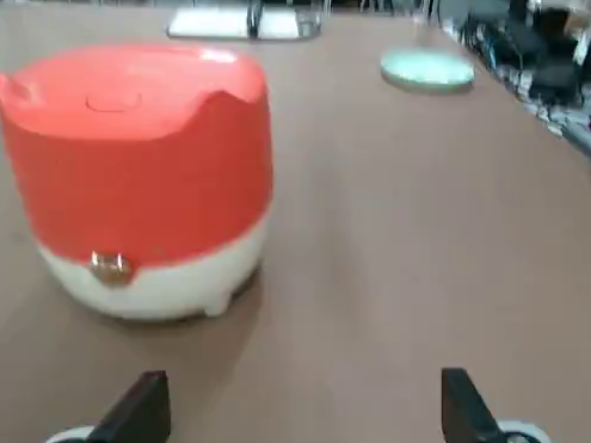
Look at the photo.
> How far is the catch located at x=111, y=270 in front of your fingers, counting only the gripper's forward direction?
14.1 cm.
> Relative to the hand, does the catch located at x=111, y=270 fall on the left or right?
Left.
